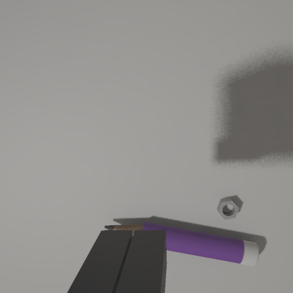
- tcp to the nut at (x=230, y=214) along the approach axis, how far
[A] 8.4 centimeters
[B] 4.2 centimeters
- [A] 8.4 centimeters
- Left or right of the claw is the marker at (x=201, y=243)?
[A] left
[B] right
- [B] right
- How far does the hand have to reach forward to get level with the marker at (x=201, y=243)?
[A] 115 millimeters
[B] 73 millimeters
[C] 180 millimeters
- [B] 73 millimeters
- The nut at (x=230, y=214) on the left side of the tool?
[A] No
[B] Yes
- [A] No
